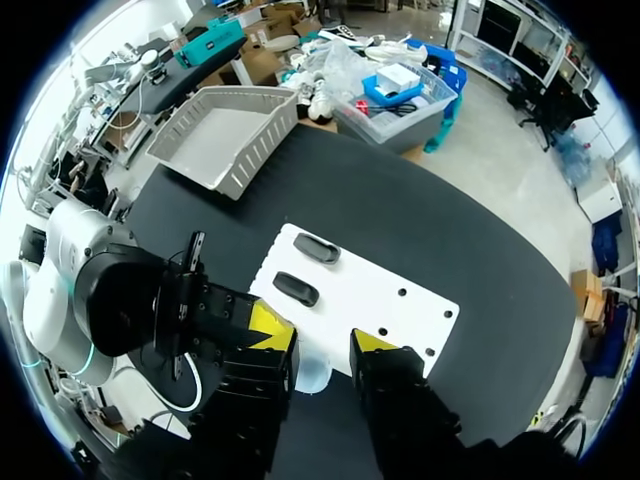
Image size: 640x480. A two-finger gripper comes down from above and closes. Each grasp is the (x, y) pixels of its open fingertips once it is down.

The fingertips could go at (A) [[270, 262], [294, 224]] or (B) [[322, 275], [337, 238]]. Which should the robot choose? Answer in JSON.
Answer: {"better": "B", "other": "misses"}

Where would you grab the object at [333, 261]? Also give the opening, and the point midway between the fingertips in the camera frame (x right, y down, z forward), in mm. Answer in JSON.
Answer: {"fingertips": [[311, 267], [326, 236]], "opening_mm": 49, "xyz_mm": [-8, 1, 296]}

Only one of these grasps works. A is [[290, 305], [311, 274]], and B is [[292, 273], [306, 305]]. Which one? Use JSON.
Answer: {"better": "A", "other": "too_narrow"}

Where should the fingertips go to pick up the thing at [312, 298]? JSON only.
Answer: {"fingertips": [[291, 304], [307, 274]]}

